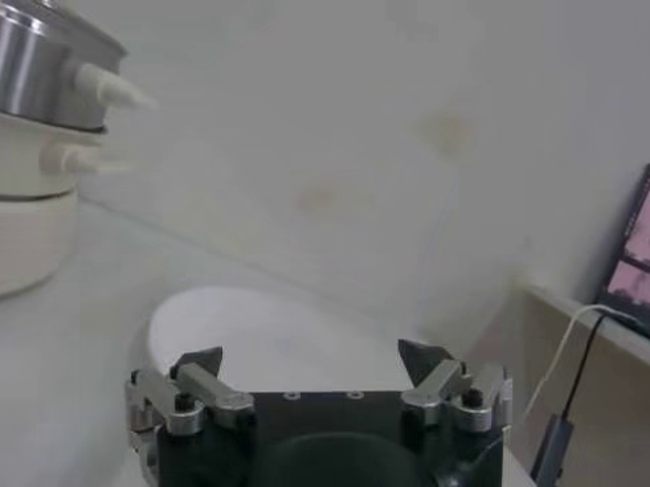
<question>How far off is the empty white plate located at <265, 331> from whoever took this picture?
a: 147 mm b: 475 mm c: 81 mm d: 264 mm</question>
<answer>b: 475 mm</answer>
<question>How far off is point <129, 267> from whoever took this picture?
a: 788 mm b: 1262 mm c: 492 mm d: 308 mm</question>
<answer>c: 492 mm</answer>
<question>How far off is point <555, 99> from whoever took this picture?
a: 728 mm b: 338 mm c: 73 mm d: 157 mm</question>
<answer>a: 728 mm</answer>
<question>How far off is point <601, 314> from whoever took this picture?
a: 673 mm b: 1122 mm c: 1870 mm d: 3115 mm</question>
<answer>a: 673 mm</answer>
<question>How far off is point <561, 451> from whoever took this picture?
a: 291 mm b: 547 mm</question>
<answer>b: 547 mm</answer>
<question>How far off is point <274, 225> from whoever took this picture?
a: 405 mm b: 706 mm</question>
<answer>b: 706 mm</answer>
